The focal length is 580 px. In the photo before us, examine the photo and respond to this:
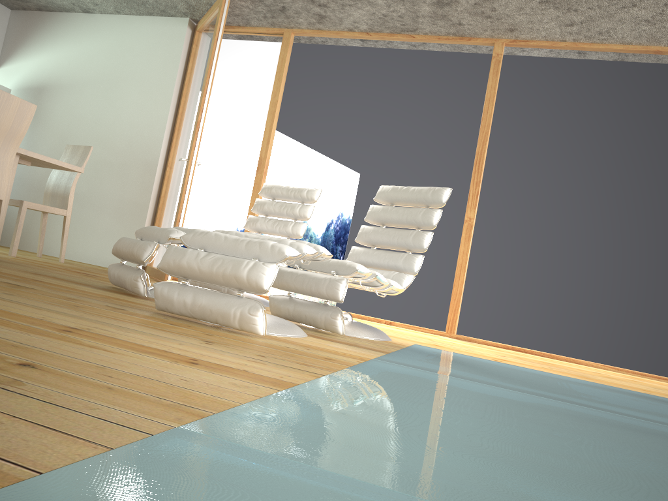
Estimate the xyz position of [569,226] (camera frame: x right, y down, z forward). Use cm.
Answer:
(179, -5, 439)

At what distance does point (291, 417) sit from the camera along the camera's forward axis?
116 centimetres

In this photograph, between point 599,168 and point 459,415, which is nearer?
point 459,415

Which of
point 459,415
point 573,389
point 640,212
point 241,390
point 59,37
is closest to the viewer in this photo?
point 241,390

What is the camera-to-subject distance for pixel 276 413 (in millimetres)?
1163

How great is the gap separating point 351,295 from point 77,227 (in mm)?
2740

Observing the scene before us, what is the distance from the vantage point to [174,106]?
17.9 feet

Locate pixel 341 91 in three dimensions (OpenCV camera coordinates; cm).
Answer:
(7, -125, 508)

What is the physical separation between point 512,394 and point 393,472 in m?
1.27

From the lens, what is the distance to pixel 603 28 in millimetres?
4240

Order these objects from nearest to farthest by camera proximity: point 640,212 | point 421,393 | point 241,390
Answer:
point 241,390
point 421,393
point 640,212

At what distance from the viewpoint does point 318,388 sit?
1.50 m

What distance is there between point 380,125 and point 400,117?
0.18 metres

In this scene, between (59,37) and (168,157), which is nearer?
(168,157)

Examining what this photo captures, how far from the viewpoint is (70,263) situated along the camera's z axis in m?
4.88

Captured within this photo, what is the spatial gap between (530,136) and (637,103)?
80 centimetres

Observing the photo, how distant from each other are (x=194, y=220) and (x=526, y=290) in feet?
64.5

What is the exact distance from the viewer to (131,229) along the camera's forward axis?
5342 mm

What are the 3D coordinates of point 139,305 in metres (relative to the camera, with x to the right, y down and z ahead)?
(-0.90, 0.33, 2.67)

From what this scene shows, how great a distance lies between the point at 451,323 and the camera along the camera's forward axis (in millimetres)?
4530

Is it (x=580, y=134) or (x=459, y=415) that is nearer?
(x=459, y=415)

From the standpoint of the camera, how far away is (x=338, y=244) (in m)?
4.90

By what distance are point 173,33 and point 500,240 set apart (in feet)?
11.7
